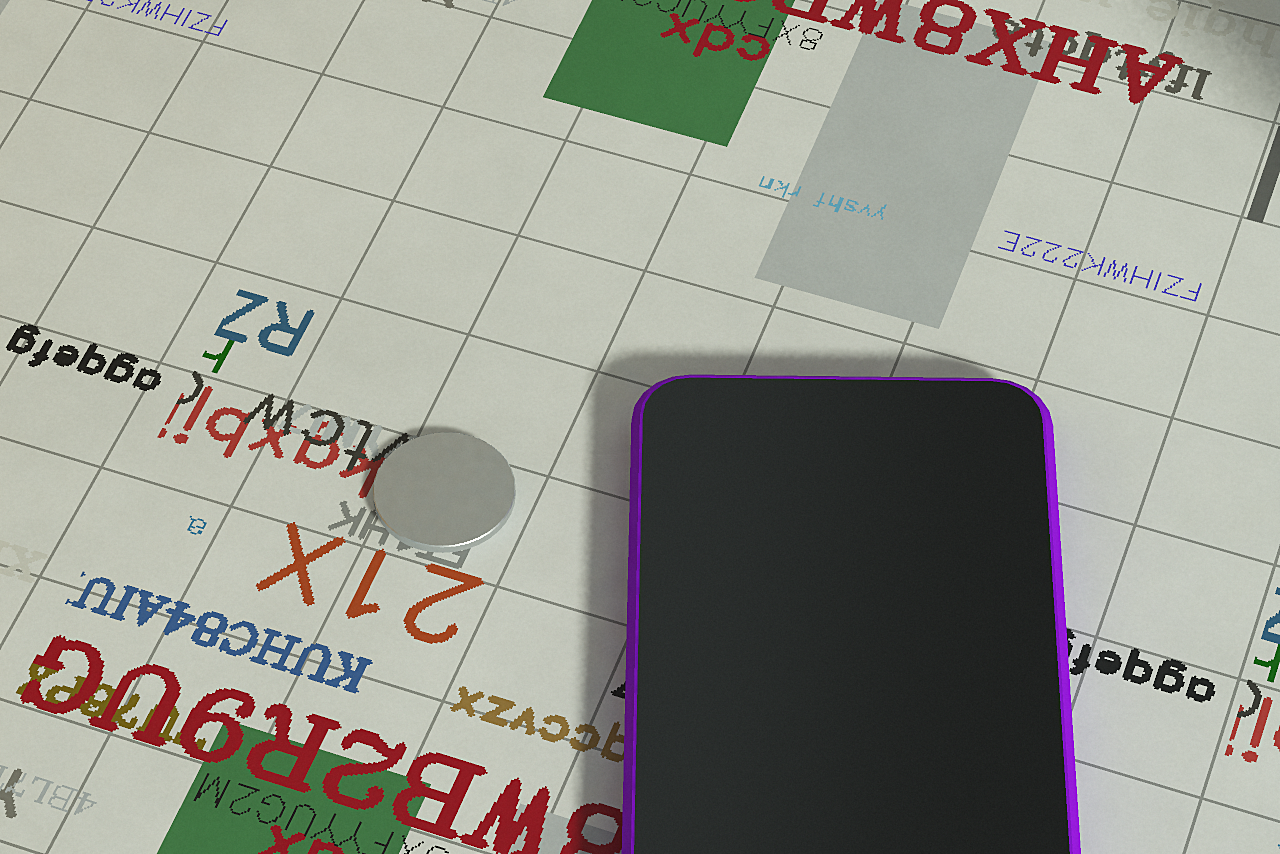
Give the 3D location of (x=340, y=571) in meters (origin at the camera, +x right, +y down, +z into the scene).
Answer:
(-0.051, 0.025, 0.623)

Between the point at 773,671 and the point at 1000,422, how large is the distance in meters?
0.07

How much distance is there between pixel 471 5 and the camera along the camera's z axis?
0.70m

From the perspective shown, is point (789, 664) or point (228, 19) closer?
point (789, 664)

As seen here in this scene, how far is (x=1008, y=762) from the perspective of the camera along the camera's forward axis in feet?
1.94

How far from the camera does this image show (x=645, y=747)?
0.59 m

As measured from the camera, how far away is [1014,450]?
628 mm

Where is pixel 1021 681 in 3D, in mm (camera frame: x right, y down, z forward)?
(62, 42, 599)

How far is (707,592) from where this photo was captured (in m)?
0.61

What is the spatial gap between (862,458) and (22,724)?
0.15 meters

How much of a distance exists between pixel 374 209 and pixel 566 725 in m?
0.12

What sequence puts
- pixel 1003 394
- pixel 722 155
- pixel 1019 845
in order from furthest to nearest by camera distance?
pixel 722 155
pixel 1003 394
pixel 1019 845

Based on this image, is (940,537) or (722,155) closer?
(940,537)

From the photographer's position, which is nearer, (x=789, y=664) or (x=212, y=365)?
(x=789, y=664)

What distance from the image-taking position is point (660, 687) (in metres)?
0.60

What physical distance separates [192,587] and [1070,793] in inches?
5.99

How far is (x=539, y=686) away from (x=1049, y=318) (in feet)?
0.39

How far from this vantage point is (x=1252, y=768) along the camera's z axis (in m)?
0.60

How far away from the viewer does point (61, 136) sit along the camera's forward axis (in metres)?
0.68

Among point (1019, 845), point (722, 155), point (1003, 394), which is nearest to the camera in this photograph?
point (1019, 845)

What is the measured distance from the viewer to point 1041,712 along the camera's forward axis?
23.46 inches

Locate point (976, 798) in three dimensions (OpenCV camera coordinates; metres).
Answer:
(0.054, 0.059, 0.586)

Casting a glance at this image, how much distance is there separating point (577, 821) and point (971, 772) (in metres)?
0.06
